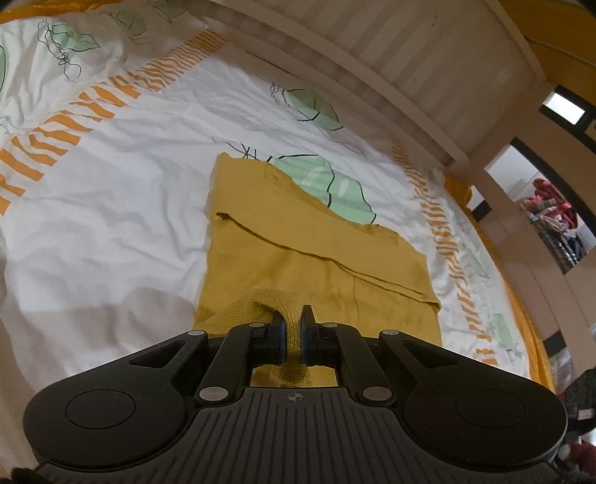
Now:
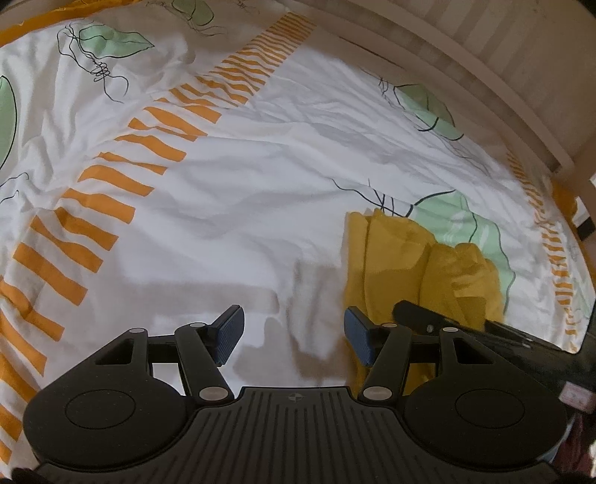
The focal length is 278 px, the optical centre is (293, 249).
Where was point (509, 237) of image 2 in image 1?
[375, 195]
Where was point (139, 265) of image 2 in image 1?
[79, 163]
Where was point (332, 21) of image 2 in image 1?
[243, 38]
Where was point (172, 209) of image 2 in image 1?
[103, 139]
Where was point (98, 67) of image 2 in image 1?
[62, 55]
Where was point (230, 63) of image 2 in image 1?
[152, 65]
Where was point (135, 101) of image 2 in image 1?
[84, 82]
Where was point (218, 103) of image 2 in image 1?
[139, 88]
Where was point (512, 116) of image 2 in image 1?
[403, 118]
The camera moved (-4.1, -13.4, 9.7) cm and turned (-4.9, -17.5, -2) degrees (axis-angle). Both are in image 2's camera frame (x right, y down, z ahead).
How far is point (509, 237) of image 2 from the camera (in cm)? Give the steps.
In image 1: (375, 195)
Lens distortion: too large to triangulate
Estimated depth: about 38.8 cm
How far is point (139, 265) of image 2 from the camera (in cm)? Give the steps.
In image 1: (79, 163)
Lens distortion: too large to triangulate
Estimated depth: about 17.9 cm
